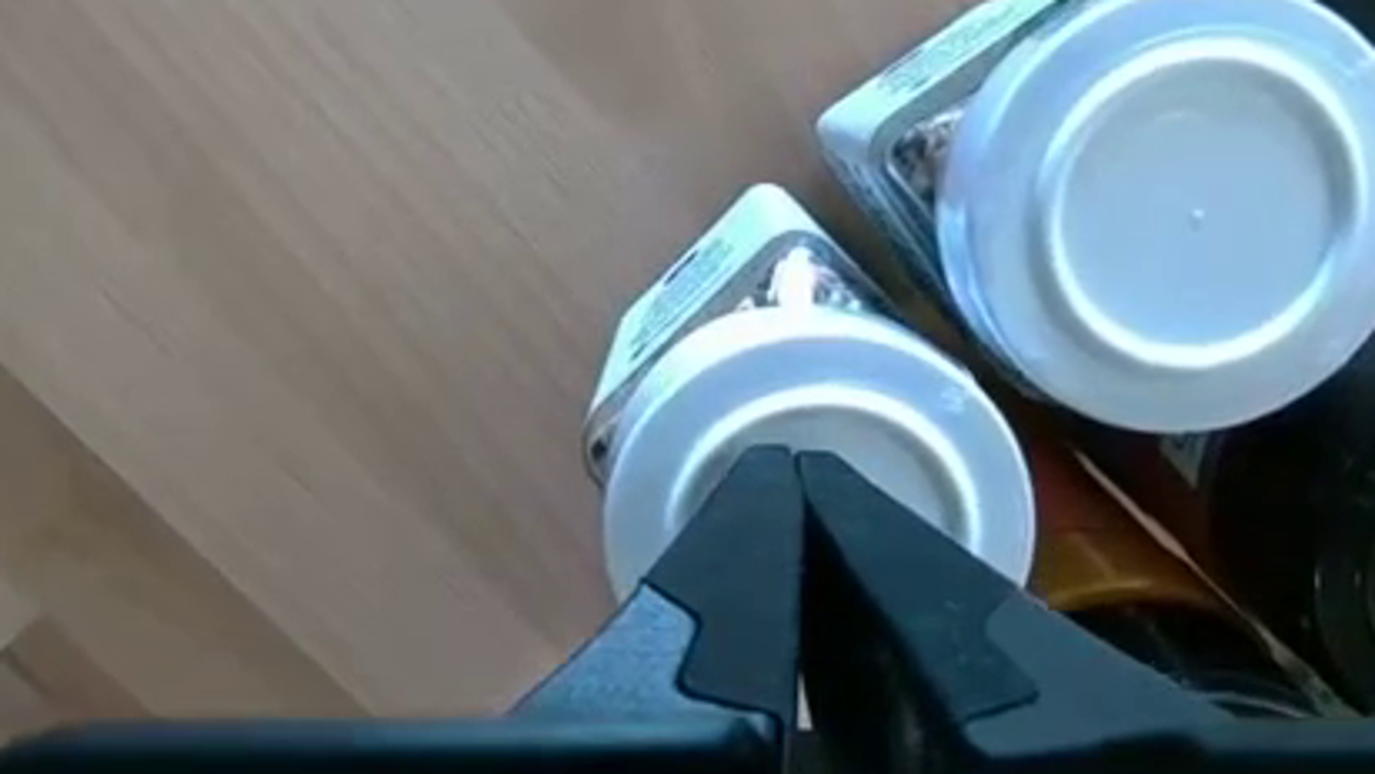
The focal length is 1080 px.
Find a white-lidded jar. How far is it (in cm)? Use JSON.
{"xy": [1129, 165], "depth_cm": 10.0}
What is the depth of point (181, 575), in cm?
27.4
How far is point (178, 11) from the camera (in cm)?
20.2
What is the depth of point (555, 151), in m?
0.207
